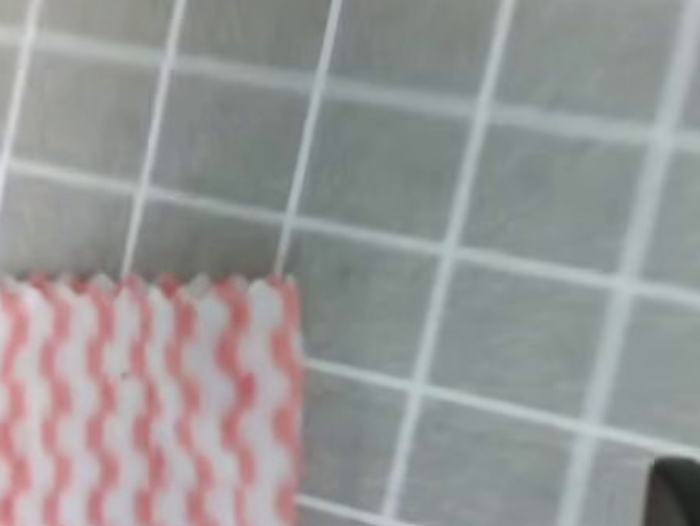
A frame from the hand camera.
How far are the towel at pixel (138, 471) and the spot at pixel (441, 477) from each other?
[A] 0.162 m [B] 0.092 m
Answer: B
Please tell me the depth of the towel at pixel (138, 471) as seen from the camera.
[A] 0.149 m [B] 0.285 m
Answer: B
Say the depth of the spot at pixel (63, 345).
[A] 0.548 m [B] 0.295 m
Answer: B
